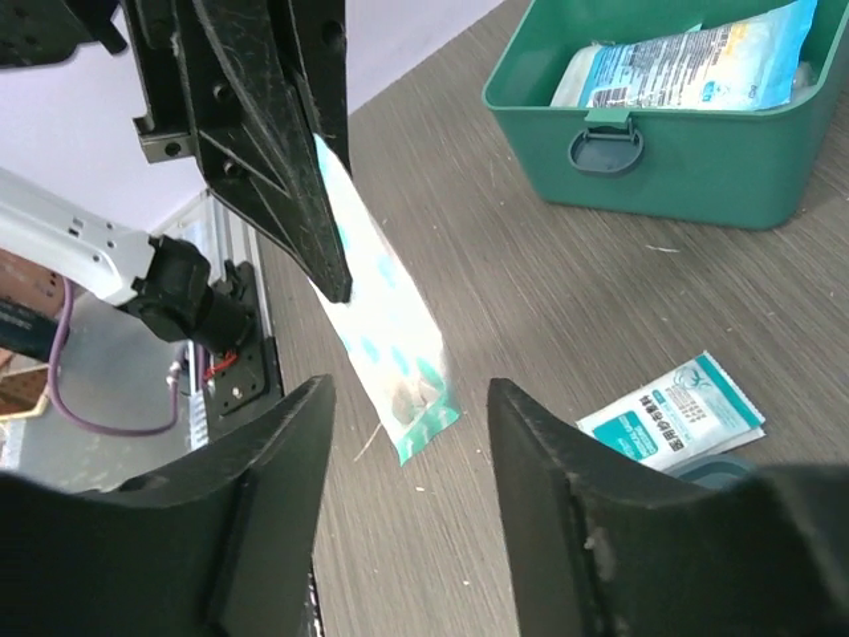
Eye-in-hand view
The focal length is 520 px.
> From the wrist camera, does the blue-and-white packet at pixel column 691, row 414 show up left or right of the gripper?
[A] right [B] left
[A] right
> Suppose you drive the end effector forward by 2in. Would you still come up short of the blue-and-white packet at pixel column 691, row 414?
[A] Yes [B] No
[A] Yes
